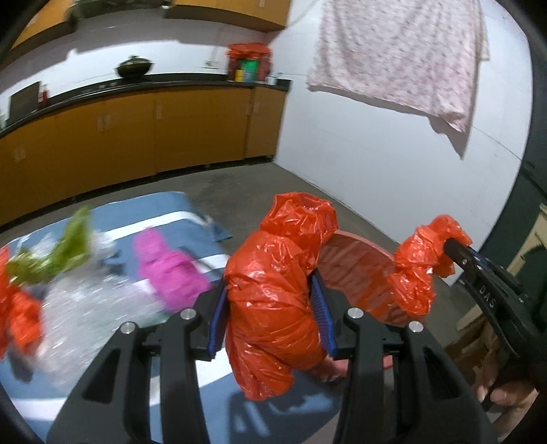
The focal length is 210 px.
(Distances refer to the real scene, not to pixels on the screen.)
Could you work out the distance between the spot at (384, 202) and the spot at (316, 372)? Around 1.354 m.
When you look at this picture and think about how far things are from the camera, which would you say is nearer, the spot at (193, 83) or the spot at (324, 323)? The spot at (324, 323), I think.
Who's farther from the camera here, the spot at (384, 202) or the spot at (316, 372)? The spot at (384, 202) is further away.
